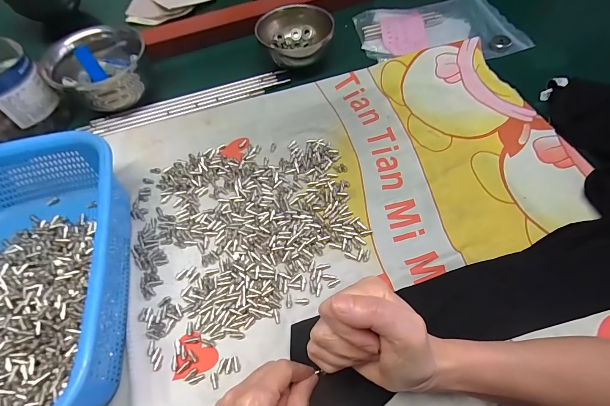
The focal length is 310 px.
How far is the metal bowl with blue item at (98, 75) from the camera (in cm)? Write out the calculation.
Endpoints: (39, 66), (137, 66)
Actual span ≈ 12.9 cm
Span in pixels = 137 − 39 = 98 px
Depth = focal length × actual span ÷ span in pixels = 310 × 12.9 ÷ 98 = 40.8 cm
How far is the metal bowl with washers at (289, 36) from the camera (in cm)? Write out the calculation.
Endpoints: (254, 34), (333, 34)
Actual span ≈ 11.3 cm
Span in pixels = 333 − 254 = 79 px
Depth = focal length × actual span ÷ span in pixels = 310 × 11.3 ÷ 79 = 44.3 cm
